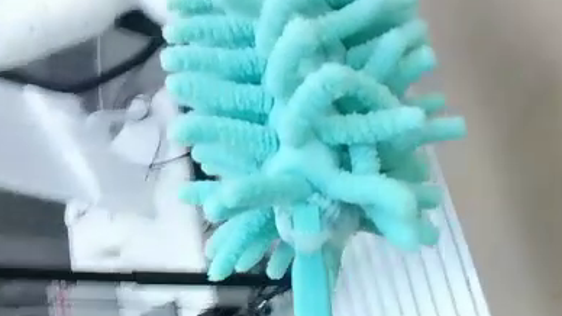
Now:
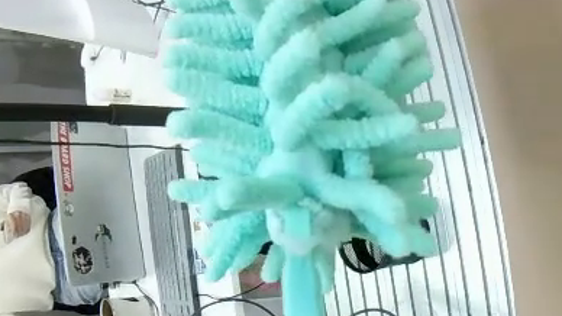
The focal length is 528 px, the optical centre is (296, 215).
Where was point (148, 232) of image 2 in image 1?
out of view
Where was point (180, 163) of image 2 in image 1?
out of view
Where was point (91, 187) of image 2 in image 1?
out of view
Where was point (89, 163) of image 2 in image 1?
out of view
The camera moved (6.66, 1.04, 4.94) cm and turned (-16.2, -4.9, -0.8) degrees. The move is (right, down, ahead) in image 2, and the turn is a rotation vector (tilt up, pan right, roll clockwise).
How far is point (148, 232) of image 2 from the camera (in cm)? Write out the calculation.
In image 1: out of view, so can't triangulate
Depth ≈ 99.0 cm
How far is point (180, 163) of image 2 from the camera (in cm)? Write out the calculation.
In image 1: out of view, so can't triangulate
Depth ≈ 87.6 cm
